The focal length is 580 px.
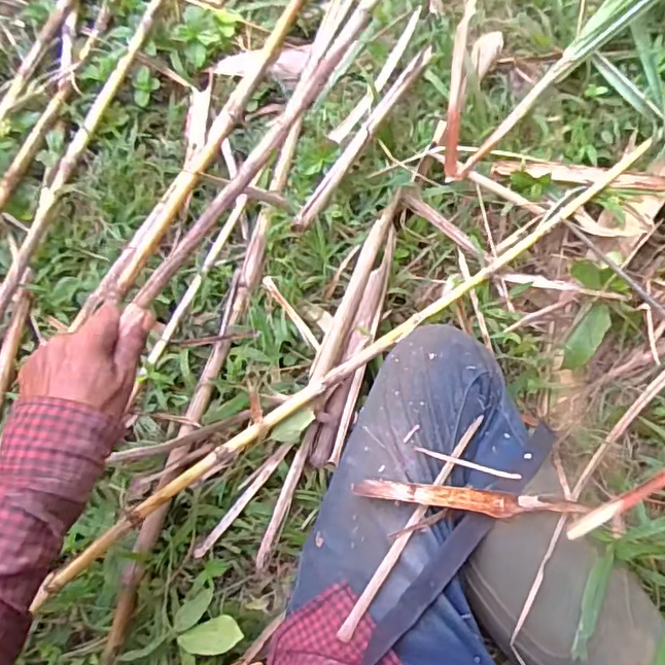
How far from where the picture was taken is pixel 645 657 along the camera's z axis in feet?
1.599

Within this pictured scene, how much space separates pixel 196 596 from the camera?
0.547 metres

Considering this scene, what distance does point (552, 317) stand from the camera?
2.112 ft

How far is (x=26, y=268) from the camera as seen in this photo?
68.2cm

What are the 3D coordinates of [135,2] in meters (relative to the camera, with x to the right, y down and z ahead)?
(-0.250, -0.422, 0.797)

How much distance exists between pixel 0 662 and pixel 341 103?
0.664 m

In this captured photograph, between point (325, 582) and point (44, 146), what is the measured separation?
0.599m

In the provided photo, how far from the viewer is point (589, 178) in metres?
0.646

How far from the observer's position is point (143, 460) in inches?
24.33

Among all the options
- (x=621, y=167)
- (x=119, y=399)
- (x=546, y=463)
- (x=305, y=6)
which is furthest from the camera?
(x=305, y=6)

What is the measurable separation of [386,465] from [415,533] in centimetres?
6.6

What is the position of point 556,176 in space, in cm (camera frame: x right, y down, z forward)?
(25.7, -17.7, 65.5)

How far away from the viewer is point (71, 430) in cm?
41.1

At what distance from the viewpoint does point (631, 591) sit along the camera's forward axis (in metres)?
0.524

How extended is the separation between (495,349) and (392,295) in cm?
13.6

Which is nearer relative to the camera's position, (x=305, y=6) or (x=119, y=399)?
(x=119, y=399)

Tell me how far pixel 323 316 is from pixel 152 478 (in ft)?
0.827

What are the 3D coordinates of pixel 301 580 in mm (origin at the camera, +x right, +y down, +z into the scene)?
(-29, 239, 556)

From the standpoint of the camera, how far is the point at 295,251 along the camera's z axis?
68.0 cm

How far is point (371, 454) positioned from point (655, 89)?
553 millimetres

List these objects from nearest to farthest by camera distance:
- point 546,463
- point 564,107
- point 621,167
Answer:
1. point 546,463
2. point 621,167
3. point 564,107

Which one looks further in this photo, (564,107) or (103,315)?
(564,107)
